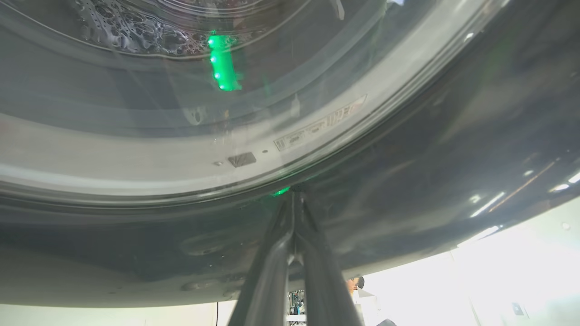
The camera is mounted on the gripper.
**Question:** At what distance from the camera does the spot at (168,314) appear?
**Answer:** Around 645 millimeters.

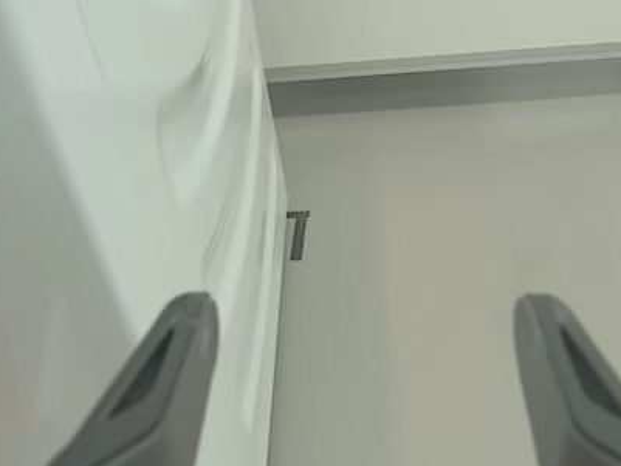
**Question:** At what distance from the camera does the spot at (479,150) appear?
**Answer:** Around 830 millimeters.

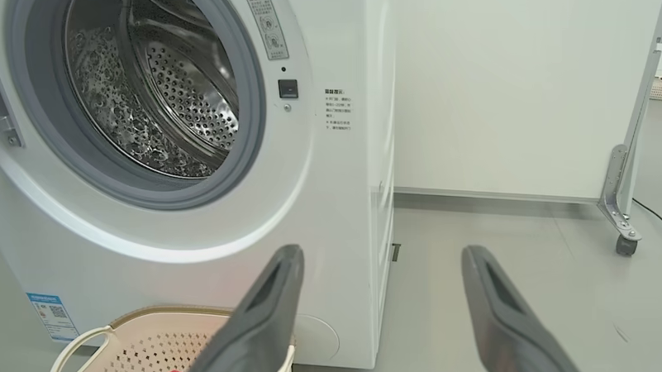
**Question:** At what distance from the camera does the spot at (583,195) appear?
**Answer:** Around 998 millimeters.

